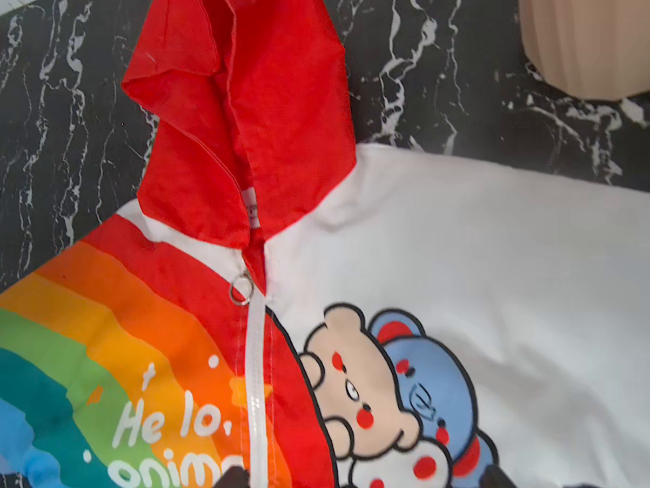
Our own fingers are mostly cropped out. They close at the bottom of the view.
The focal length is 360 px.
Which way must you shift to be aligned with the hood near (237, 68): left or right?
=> left
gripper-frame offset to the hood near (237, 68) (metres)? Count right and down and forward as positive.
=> (-0.094, -0.096, 0.230)
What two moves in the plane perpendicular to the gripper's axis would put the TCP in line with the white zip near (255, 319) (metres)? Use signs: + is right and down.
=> (-0.081, 0.055)
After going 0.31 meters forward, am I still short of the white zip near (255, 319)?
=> no
